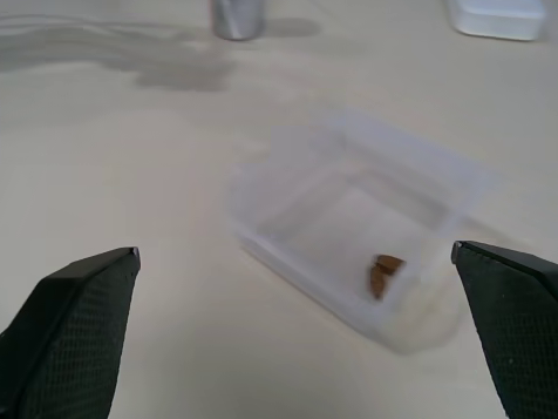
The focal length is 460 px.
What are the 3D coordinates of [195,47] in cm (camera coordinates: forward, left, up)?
(45.4, 8.3, 15.9)

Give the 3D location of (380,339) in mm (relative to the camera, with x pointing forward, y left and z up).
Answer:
(231, -50, -64)

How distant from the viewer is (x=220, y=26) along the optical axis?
1.505 ft

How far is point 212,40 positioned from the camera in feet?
1.530

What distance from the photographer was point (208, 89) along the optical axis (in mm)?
399

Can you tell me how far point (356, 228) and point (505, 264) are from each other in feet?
0.657

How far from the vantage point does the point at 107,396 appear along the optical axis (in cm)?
7.9

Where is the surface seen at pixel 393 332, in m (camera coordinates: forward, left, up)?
(0.234, -0.057, -0.062)

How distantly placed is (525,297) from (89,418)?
74 mm

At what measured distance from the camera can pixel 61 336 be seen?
0.063 metres

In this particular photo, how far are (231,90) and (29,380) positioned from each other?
0.366m

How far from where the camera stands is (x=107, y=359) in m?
0.079

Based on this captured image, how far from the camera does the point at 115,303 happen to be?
3.42 inches

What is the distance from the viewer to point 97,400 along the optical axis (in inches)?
2.92

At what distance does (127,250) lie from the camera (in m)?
0.097

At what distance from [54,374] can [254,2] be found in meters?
0.445

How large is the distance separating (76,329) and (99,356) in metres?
0.010

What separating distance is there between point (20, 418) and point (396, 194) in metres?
0.280
